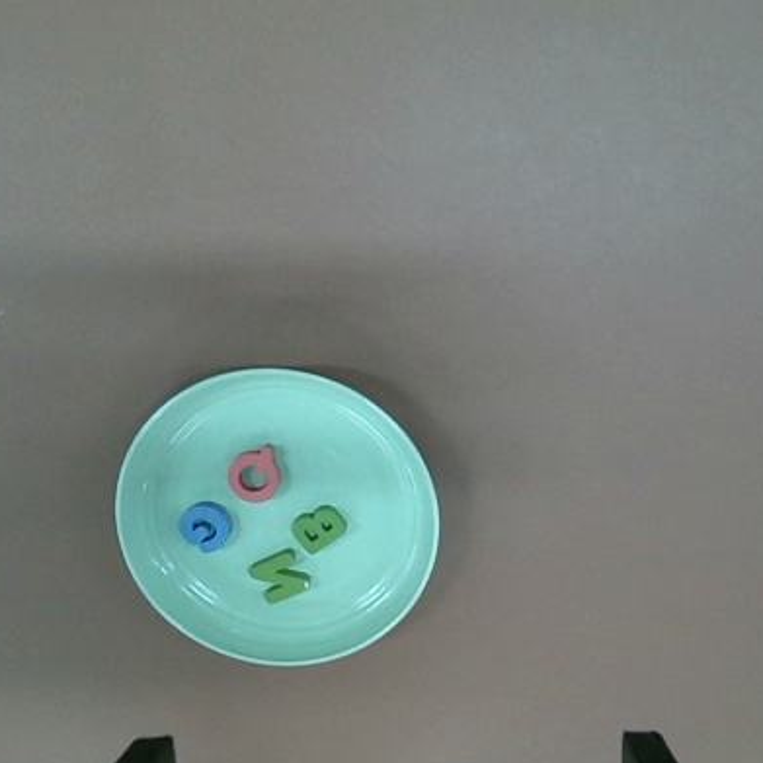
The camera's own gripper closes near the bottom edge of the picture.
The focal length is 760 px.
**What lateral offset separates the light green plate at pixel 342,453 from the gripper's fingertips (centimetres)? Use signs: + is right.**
-5.3

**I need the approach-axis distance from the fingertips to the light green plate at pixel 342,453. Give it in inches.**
12.5

